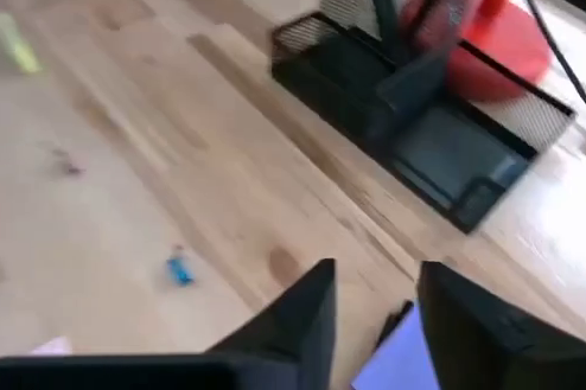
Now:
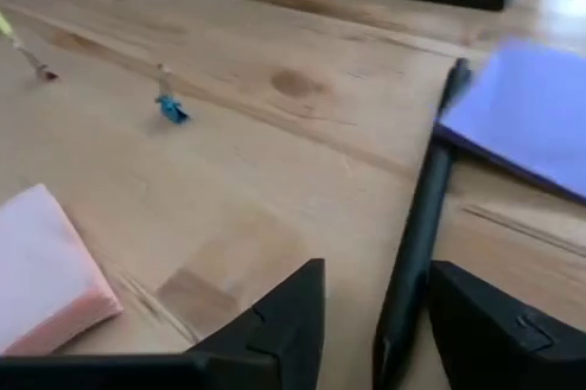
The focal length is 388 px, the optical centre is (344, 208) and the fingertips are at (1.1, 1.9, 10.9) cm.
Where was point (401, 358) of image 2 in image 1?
out of view
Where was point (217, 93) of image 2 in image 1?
[222, 255]
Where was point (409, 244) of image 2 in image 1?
out of view
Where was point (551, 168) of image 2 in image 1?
out of view
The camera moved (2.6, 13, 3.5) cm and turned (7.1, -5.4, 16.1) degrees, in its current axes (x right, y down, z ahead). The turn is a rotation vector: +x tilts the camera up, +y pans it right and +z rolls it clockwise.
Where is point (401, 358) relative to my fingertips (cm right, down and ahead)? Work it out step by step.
Same point in image 1: out of view, so can't triangulate
Depth by eye ~ 9.8 cm
Right of the camera = (x - centre x) * depth / focal length = (401 - 344) * 9.8 / 388 = 1.4 cm
Down from the camera = (y - centre y) * depth / focal length = (358 - 208) * 9.8 / 388 = 3.8 cm
Offset = (right, down, depth) - fingertips = (1.4, 3.8, 9.8) - (1.1, 1.9, 10.9) = (0.3, 1.9, -1.1) cm
Between the fingers? maybe
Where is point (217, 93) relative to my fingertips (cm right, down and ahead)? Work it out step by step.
Same point in image 1: (222, 255)
Lens distortion: small
Corrected for the turn = (222, 255) rotated by (-7.1, 5.4, -16.1) degrees = (282, 330)
Parallax in y = 330 - 93 = 237 px
Pixels from centre = 330 - 208 = 122 px
Depth = (focal length * move down - pixels from centre * move ahead) / parallax = (388 * 13 - 122 * 3.5) / 237 = (5044 - 427) / 237 = 4617 / 237 = 19.5 cm
Right of the camera = (x - centre x) * depth / focal length = (217 - 344) * 19.5 / 388 = -6.4 cm
Down from the camera = (y - centre y) * depth / focal length = (93 - 208) * 19.5 / 388 = -5.8 cm
Offset = (right, down, depth) - fingertips = (-6.4, -5.8, 19.5) - (1.1, 1.9, 10.9) = (-7.5, -7.7, 8.6) cm
Between the fingers? no
